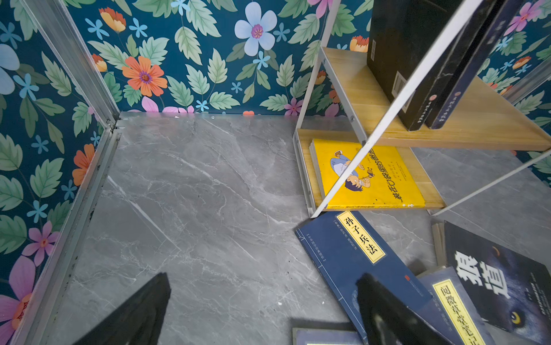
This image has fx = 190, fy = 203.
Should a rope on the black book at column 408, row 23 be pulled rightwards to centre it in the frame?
no
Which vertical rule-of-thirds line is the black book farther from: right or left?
left
